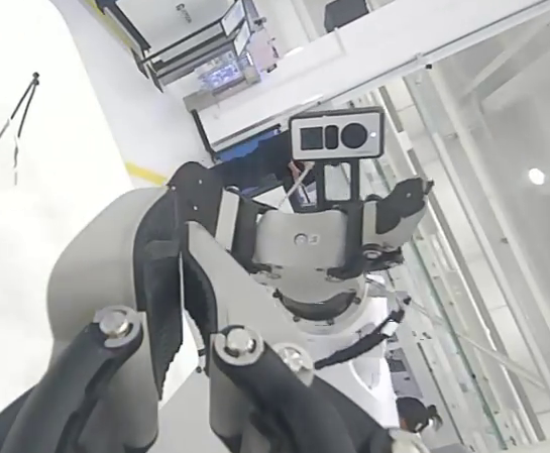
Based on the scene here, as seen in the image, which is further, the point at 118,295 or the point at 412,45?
the point at 412,45

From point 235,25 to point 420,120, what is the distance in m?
2.304

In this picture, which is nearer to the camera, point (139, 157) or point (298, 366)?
point (298, 366)

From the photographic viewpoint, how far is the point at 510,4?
3264mm

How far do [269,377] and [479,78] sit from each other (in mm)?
5087

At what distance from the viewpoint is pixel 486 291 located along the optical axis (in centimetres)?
518.6

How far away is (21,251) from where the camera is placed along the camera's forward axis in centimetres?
33.3

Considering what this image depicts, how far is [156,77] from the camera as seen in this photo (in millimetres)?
3895

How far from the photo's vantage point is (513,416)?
519.7 centimetres

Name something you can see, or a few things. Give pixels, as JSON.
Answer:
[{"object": "zip tie", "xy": [27, 95]}]

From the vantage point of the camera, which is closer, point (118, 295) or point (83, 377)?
point (83, 377)

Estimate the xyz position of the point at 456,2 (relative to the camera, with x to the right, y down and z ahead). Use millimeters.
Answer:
(1184, -1511, 3368)

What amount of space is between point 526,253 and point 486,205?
560 millimetres

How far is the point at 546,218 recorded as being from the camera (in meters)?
4.548

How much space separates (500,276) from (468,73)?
1966 mm

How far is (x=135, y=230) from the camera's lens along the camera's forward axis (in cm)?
10.3

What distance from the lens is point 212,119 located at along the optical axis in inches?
162.00

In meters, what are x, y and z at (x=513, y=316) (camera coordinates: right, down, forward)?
(2.239, 0.863, 5.016)
